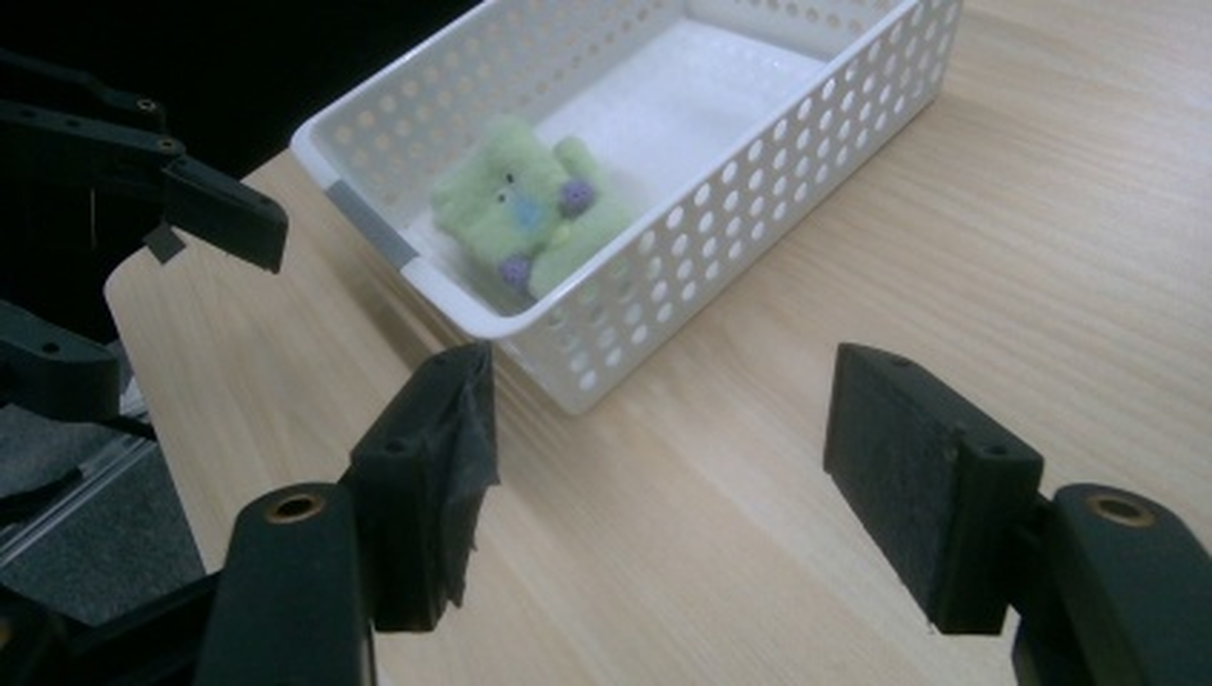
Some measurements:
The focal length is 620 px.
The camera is 0.238 m above the table.
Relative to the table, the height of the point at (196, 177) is 0.143 m.
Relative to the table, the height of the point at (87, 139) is 0.163 m.
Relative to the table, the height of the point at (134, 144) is 0.156 m.
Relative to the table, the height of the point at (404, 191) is 0.019 m.
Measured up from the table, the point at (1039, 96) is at 0.000 m.
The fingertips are 0.143 m off the table.
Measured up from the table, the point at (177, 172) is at 0.146 m.
